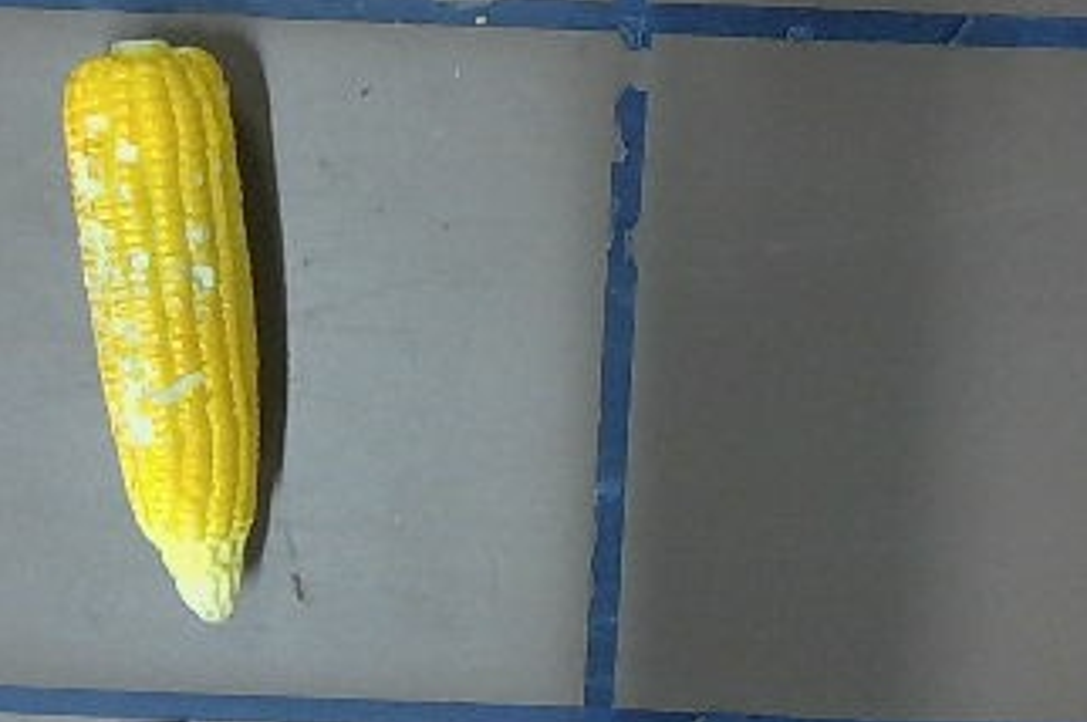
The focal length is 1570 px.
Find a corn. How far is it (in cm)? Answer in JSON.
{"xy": [150, 153], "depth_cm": 44.7}
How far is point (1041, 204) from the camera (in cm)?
49.9
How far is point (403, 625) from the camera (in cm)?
52.3
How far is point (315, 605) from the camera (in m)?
0.52
